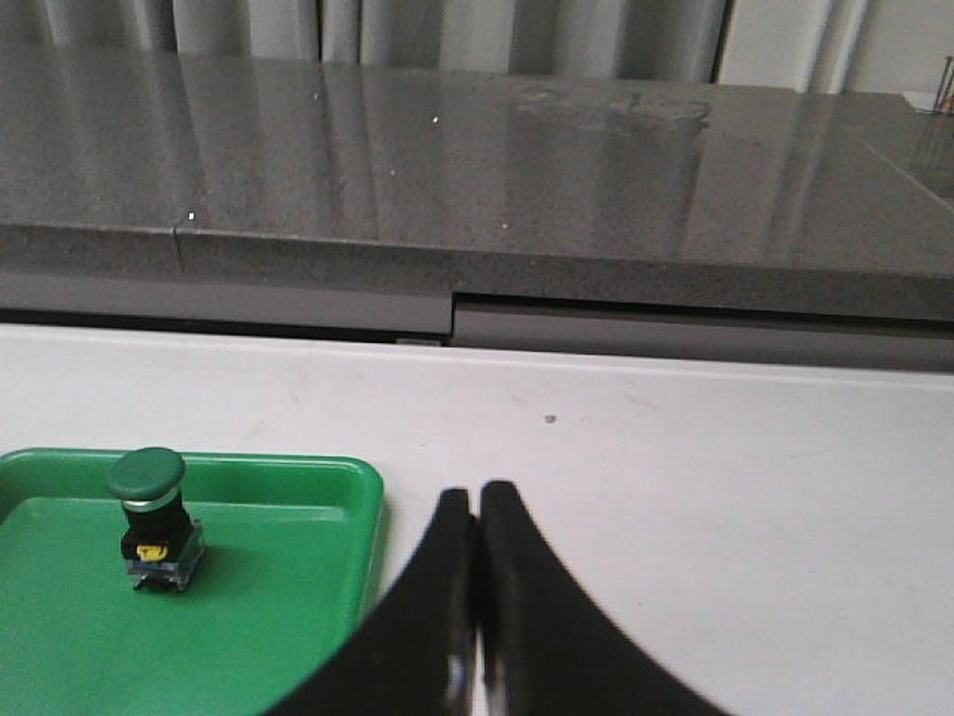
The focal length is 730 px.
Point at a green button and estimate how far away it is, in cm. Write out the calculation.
Pixel: (143, 473)
Opposite edges: (109, 474), (182, 474)
Apparent size = 182 - 109 = 73 px
Physical size ≈ 3.6 cm
Depth = focal length · physical size / apparent size = 730 · 3.6 / 73 = 36.0 cm
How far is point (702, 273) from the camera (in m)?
0.595
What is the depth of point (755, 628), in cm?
41.3
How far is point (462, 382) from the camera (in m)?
0.601
